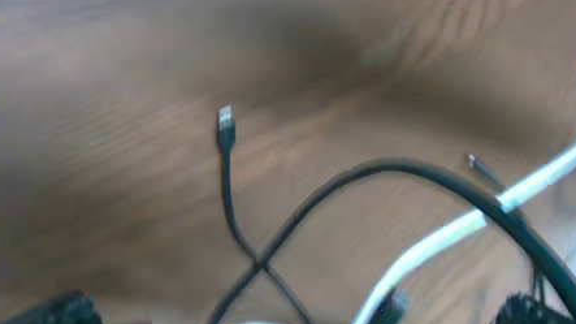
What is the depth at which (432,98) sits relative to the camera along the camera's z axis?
0.43 m

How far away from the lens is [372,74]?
41.7 centimetres

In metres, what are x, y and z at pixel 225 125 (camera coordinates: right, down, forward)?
(-0.050, -0.029, 0.344)

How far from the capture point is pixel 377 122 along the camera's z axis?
390 mm

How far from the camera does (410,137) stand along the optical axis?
1.293 ft

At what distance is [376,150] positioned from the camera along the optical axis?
0.38 m

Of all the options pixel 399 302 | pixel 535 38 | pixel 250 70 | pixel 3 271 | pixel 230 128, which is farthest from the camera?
pixel 535 38

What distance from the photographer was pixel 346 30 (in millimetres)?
437

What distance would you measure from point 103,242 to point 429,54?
37.0 centimetres

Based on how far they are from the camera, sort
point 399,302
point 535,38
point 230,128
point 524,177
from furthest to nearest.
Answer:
point 535,38, point 524,177, point 230,128, point 399,302

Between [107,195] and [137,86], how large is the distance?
0.10 m

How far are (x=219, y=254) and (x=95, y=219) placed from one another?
0.278ft

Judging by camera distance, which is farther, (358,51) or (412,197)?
(358,51)

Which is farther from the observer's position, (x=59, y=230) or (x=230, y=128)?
(x=230, y=128)

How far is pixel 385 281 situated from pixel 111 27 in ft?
0.99

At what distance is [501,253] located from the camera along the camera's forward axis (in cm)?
36.3

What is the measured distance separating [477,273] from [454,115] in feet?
0.53

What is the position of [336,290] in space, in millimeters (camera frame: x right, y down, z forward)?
(35, 94, 306)

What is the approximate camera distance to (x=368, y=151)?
372 millimetres

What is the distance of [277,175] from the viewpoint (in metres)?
0.34

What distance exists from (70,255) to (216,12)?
247 millimetres

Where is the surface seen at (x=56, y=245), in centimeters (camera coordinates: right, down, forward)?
(-14.6, 5.3, 26.9)

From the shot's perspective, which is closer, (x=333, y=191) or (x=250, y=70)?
(x=333, y=191)
